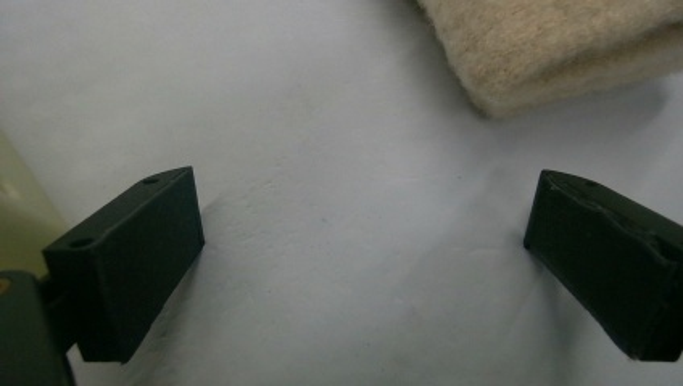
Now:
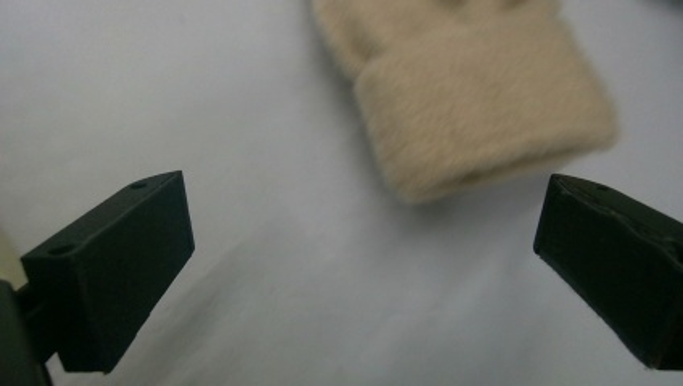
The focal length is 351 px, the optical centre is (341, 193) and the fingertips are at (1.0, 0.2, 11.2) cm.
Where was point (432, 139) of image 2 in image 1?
[529, 12]
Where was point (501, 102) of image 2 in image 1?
out of view
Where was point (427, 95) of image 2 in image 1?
out of view
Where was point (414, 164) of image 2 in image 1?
[506, 48]
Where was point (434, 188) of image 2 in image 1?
[533, 78]
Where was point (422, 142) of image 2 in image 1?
[517, 17]
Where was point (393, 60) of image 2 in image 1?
out of view
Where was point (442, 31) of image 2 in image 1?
out of view
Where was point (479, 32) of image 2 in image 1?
out of view
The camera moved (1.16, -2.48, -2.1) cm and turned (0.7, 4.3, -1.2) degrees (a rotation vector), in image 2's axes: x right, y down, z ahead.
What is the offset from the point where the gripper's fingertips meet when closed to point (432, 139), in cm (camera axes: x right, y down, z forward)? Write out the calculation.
Match in image 1: (529, 12)
Lens distortion: small
With the camera's turn undone = (529, 12) rotated by (-0.7, -4.3, 1.2) degrees = (499, 27)
Disparity in y = 27 - 139 = -112 px
Pixels from centre = 27 - 193 = -166 px
Depth = (focal length × move down - pixels from centre × move ahead) / disparity = (351 × (-2.48) - (-166) × (-2.1)) / (-112) = (-870.48 - 348.6) / (-112) = -1219.08 / (-112) = 10.9 cm
Right of the camera = (x - centre x) × depth / focal length = (432 - 341) × 10.9 / 351 = 2.8 cm
Down from the camera = (y - centre y) × depth / focal length = (139 - 193) × 10.9 / 351 = -1.7 cm
From the fingertips = (right, down, depth) - fingertips = (2.8, -1.7, 10.9) - (1.0, 0.2, 11.2) = (1.8, -1.9, -0.3) cm
Between the fingers? no
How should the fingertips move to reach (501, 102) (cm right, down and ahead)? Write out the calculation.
Match in image 1: out of view, so can't triangulate
Depth by eye ≈ 11.6 cm
Right of the camera = (x - centre x) × depth / focal length = (501 - 341) × 11.6 / 351 = 5.3 cm
Down from the camera = (y - centre y) × depth / focal length = (102 - 193) × 11.6 / 351 = -3.0 cm
From the fingertips = (right, down, depth) - fingertips = (5.3, -3.0, 11.6) - (1.0, 0.2, 11.2) = (4.3, -3.2, 0.4) cm
Between the fingers? no
